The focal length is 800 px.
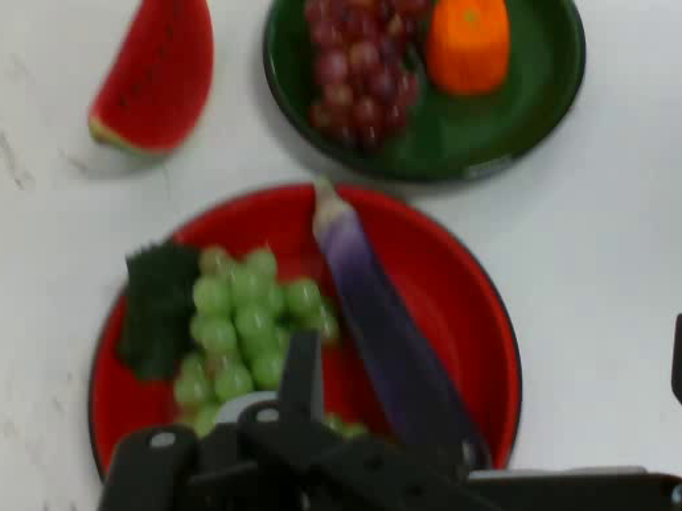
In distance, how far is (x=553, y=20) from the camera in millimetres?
563

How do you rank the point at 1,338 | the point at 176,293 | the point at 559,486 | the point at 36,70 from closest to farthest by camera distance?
1. the point at 559,486
2. the point at 176,293
3. the point at 1,338
4. the point at 36,70

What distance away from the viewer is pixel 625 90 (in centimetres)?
56.3

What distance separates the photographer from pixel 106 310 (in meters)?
0.51

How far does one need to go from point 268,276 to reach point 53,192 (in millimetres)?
172

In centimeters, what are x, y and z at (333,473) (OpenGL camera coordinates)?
(-0.1, -3.0, -11.1)

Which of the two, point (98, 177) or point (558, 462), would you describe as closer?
point (558, 462)

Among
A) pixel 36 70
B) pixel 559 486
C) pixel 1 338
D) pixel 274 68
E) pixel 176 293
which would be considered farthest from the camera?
pixel 36 70

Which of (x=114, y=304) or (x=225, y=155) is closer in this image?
(x=114, y=304)

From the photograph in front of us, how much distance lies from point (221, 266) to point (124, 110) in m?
0.11

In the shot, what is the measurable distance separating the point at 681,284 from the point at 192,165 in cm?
32.9

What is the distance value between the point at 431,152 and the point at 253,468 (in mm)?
435

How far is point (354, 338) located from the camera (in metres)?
0.46

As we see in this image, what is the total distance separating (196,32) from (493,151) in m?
0.22

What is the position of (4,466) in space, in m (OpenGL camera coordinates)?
(-0.191, -0.121, -0.466)

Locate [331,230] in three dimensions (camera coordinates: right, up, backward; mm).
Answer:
(-6, 15, -475)

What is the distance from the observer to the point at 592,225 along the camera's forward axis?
520mm

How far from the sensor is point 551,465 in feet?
1.50

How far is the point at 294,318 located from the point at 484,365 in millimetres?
116

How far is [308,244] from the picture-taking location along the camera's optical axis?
0.51 metres

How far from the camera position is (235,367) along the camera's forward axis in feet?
1.47

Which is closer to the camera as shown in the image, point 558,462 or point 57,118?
point 558,462

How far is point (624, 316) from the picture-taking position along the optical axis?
494 mm
